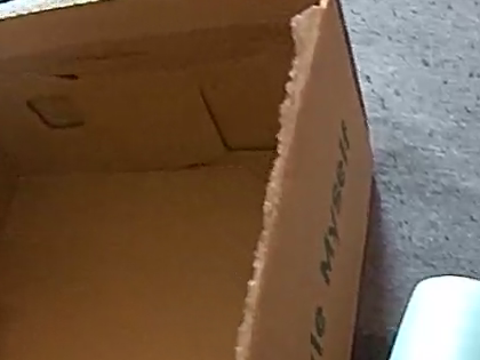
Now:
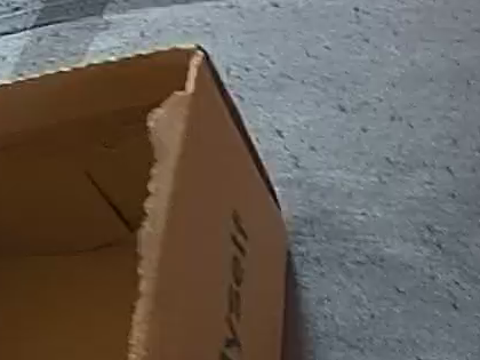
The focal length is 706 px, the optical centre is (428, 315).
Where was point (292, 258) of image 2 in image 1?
[375, 185]
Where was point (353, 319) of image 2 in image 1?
[429, 240]
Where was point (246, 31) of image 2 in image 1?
out of view
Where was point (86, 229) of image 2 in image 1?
[184, 145]
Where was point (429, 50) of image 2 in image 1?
out of view
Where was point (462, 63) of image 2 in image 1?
out of view
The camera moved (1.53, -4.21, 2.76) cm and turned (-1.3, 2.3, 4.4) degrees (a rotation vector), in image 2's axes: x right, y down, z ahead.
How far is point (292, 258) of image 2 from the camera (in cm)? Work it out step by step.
Match in image 1: (375, 185)
Lens distortion: small
With the camera's turn undone = (375, 185) rotated by (1.3, -2.3, -4.4) degrees = (336, 173)
Parallax in y = 173 - 258 = -85 px
Pixels from centre = 173 - 315 = -142 px
Depth = (focal length * move down - pixels from centre * move ahead) / parallax = (706 * (-4.21) - (-142) * 2.76) / (-85) = (-2972.26 - (-391.92)) / (-85) = -2580.34 / (-85) = 30.4 cm
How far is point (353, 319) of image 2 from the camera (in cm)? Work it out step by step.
Match in image 1: (429, 240)
Lens distortion: small
With the camera's turn undone = (429, 240) rotated by (1.3, -2.3, -4.4) degrees = (394, 225)
Parallax in y = 225 - 319 = -94 px
Pixels from centre = 225 - 315 = -90 px
Depth = (focal length * move down - pixels from centre * move ahead) / parallax = (706 * (-4.21) - (-90) * 2.76) / (-94) = (-2972.26 - (-248.4)) / (-94) = -2723.86 / (-94) = 29.0 cm
